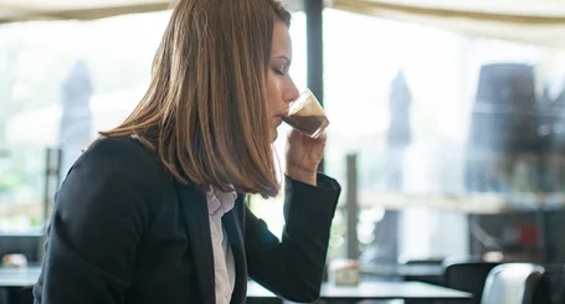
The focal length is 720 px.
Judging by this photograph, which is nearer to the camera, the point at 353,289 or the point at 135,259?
the point at 135,259

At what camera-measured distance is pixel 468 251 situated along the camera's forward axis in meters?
5.82

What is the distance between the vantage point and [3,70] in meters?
5.48

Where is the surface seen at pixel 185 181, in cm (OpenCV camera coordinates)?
(-15, 5, 114)

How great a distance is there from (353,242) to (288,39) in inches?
122

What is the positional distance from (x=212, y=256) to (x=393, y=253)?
4.38m

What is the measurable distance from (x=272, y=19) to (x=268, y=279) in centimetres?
57

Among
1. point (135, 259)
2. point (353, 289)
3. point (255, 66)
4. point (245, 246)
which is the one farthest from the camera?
point (353, 289)

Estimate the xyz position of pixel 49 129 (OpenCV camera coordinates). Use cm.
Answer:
(-176, -17, 542)

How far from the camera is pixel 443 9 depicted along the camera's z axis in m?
5.83

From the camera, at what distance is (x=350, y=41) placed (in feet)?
17.8

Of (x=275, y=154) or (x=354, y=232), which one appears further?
(x=354, y=232)

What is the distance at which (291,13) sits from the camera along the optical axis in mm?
1448

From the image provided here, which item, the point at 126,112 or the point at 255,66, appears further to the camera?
the point at 126,112

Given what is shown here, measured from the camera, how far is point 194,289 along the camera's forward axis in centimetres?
111

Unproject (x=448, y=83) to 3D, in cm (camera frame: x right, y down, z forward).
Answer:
(137, -56, 592)

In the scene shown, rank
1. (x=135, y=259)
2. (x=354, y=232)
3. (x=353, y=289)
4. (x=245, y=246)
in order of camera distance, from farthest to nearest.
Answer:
(x=354, y=232) > (x=353, y=289) > (x=245, y=246) > (x=135, y=259)

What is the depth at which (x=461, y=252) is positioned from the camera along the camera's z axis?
19.1 feet

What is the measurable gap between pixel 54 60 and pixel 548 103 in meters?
4.07

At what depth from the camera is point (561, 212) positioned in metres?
6.05

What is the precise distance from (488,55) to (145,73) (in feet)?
9.33

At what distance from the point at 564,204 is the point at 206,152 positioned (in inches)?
217

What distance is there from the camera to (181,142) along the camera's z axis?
1.18 meters
